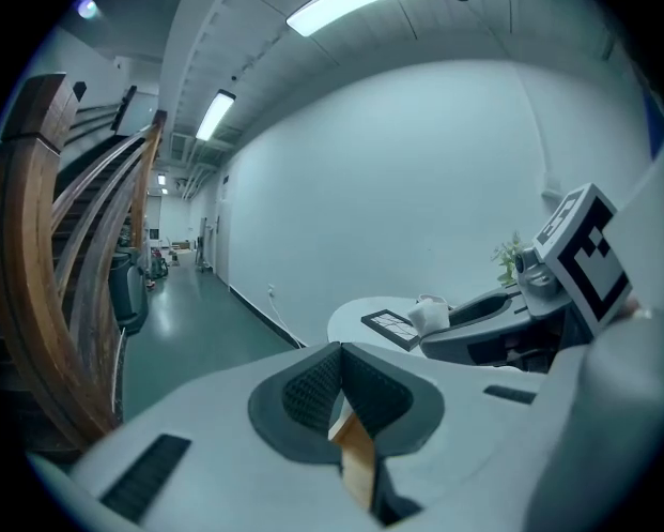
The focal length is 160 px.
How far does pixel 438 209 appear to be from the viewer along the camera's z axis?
2.024 ft

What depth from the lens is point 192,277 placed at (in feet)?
7.998

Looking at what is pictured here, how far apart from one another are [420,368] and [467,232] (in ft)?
2.454

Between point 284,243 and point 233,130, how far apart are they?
2472mm

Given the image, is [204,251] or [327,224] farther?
[204,251]

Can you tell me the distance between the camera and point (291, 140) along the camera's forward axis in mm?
1223

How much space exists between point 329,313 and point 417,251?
65.5cm

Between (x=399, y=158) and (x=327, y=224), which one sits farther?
(x=327, y=224)

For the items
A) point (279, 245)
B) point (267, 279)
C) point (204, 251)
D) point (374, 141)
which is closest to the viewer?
point (374, 141)

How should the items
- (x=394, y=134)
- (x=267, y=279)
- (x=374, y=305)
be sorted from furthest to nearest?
(x=267, y=279) → (x=394, y=134) → (x=374, y=305)

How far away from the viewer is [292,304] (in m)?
1.272

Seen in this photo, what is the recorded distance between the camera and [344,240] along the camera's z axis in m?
0.931

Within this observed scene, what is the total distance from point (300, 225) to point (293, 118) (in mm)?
1136

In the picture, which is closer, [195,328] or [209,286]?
[195,328]

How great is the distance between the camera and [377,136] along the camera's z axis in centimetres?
75.5

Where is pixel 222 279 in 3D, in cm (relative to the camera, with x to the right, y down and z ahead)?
(-184.2, 23.5, 244.3)

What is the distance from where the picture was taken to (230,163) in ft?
7.410

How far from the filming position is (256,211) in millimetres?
1592

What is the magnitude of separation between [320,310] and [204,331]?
3.807ft

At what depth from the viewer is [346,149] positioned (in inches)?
34.77

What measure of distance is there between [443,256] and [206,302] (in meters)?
2.421

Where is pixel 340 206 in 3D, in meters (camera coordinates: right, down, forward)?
(0.050, -0.361, 0.936)

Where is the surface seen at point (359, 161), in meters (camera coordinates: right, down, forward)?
(0.159, -0.615, 0.838)
